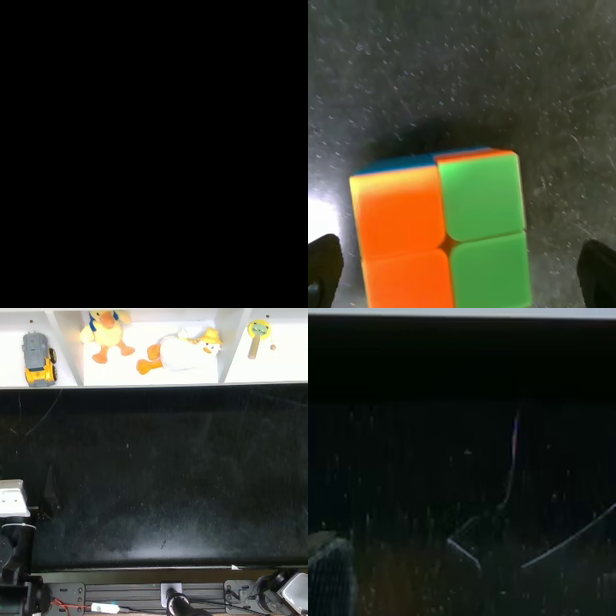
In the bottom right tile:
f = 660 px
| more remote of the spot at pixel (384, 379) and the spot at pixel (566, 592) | the spot at pixel (384, 379) |
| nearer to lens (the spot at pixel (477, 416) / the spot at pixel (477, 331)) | the spot at pixel (477, 416) |
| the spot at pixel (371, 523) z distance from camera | 33.3 centimeters |
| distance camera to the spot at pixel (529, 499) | 32.9 centimeters |
